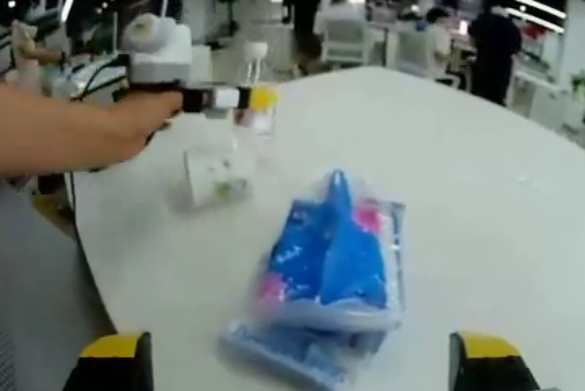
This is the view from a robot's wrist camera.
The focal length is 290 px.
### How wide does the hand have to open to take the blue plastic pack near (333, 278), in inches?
4.4 in

